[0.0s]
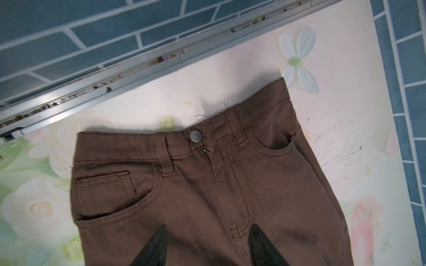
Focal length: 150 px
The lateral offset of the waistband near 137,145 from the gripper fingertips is 90 mm to the left.
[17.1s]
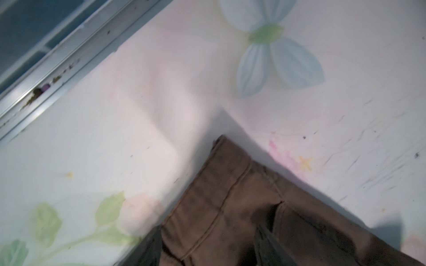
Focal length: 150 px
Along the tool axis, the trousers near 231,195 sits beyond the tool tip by 48 mm.
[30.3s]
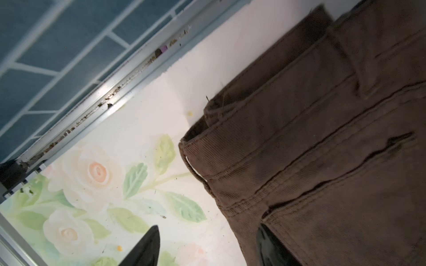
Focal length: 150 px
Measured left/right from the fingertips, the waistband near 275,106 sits 63 mm to the right.
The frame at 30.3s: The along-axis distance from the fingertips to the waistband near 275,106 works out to 73 mm.
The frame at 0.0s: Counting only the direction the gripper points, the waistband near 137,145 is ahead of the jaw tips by 112 mm.
